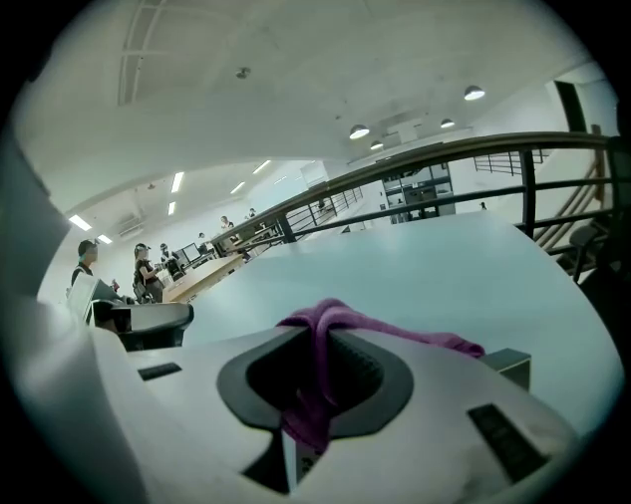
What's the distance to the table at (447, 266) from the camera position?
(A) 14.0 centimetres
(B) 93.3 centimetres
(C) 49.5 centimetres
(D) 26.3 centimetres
(D) 26.3 centimetres
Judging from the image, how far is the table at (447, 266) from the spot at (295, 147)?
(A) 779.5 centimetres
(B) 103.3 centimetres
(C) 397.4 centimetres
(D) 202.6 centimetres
(C) 397.4 centimetres
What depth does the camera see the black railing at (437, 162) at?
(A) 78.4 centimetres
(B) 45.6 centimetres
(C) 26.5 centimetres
(B) 45.6 centimetres
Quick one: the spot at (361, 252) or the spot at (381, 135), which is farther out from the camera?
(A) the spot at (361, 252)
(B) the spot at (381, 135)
(B) the spot at (381, 135)
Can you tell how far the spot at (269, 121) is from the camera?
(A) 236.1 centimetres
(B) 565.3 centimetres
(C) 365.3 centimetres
(A) 236.1 centimetres
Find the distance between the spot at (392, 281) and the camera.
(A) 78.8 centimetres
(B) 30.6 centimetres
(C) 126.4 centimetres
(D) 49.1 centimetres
(B) 30.6 centimetres
